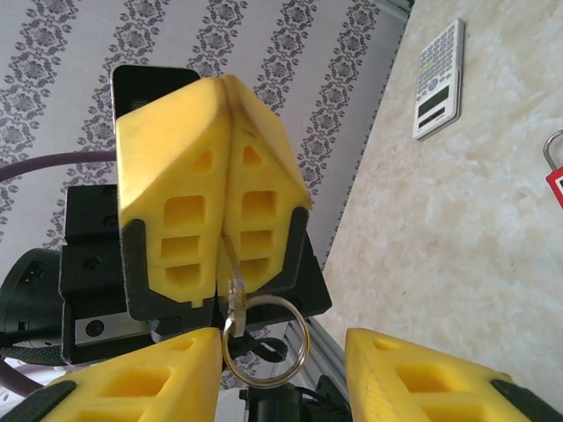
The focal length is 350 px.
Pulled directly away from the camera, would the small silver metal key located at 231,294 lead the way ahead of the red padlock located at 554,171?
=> no
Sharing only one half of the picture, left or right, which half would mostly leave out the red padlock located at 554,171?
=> left
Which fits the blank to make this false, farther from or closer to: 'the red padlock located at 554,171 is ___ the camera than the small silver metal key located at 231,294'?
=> closer to
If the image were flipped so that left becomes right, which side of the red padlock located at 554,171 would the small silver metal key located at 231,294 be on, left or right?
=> right
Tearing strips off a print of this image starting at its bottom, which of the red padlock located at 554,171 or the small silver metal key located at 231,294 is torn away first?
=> the small silver metal key
